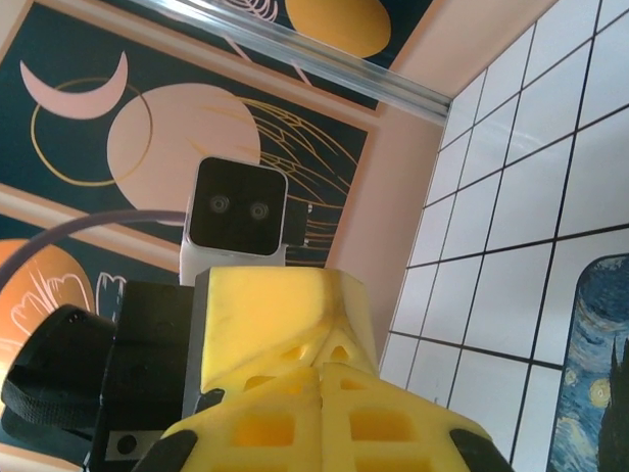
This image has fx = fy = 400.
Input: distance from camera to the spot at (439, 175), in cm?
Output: approximately 62.2 cm
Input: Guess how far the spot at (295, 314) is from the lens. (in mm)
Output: approximately 95 mm
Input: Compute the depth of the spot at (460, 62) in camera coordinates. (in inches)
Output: approximately 25.4 in
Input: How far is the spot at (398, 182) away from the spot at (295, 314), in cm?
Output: approximately 66.0 cm
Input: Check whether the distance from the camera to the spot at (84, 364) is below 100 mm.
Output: no
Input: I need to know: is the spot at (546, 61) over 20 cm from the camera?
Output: yes
